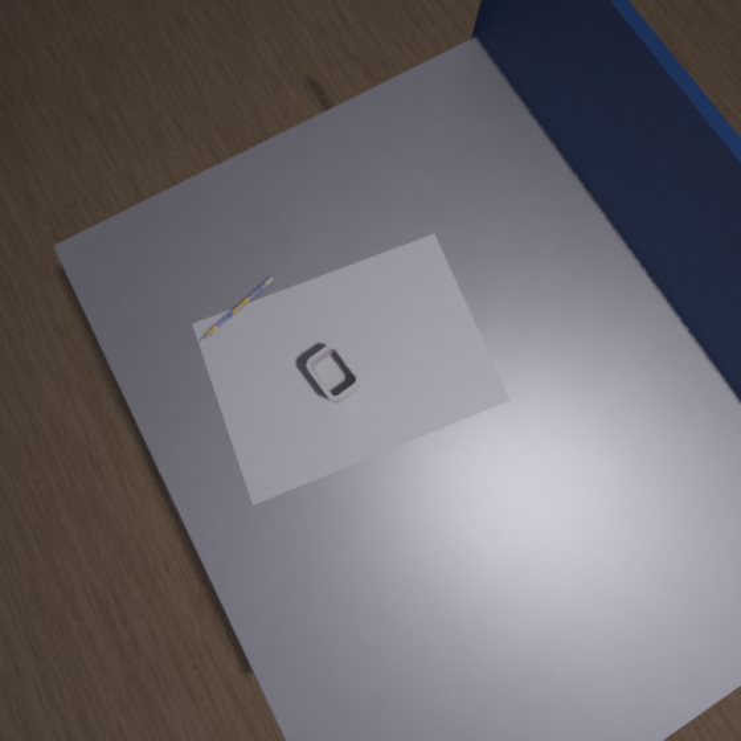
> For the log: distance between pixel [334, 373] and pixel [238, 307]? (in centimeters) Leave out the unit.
18.0
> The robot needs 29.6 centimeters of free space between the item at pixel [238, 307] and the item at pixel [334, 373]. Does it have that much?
No
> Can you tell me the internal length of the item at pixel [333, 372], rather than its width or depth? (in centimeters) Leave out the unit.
6.0
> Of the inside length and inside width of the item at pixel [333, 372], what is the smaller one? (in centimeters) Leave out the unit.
4.1
